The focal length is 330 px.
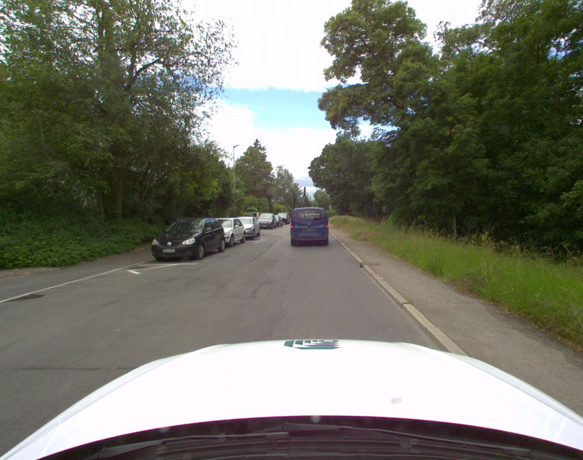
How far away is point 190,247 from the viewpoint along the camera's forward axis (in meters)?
11.5

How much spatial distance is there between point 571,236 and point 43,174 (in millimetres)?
19688

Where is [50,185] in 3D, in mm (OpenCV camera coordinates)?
(-7913, -1469, 11320)

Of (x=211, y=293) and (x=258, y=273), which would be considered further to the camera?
(x=258, y=273)

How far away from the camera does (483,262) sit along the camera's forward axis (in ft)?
19.9

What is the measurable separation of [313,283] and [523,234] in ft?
52.3

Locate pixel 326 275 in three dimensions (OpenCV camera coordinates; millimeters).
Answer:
(868, 1097, 8258)

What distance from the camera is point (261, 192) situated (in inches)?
2513

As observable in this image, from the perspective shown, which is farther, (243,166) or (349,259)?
(243,166)

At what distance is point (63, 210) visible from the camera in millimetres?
12205

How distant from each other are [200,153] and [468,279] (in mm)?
14565

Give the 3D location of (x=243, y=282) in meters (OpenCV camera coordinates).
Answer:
(-1.07, 1.16, 7.61)

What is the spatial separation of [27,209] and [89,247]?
10.6 feet

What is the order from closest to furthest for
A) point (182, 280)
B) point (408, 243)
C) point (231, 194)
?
point (182, 280)
point (408, 243)
point (231, 194)

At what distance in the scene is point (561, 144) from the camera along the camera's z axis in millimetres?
13558

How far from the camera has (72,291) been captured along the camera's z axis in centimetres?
705

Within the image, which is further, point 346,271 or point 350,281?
point 346,271

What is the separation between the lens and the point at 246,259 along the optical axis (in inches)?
457

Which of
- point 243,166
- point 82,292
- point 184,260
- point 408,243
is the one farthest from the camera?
point 243,166

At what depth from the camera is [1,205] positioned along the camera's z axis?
10586 mm

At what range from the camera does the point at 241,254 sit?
1309 centimetres

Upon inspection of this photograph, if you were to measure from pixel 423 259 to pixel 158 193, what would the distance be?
15.2 m

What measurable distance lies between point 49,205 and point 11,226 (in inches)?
61.0
